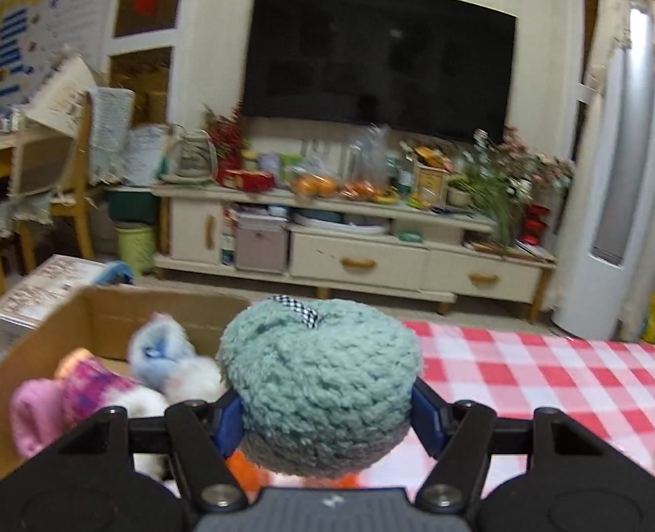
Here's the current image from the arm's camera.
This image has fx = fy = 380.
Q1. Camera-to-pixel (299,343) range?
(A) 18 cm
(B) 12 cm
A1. (B)

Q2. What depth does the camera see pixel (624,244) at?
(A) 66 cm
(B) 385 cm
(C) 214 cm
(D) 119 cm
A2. (D)

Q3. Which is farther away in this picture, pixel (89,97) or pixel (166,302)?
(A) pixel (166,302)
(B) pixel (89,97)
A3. (B)

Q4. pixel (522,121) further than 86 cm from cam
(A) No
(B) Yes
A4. (B)

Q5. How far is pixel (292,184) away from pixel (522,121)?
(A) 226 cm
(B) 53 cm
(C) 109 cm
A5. (C)

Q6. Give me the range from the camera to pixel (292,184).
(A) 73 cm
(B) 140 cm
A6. (B)

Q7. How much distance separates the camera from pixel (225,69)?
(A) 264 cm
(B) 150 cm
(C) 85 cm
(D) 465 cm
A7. (B)

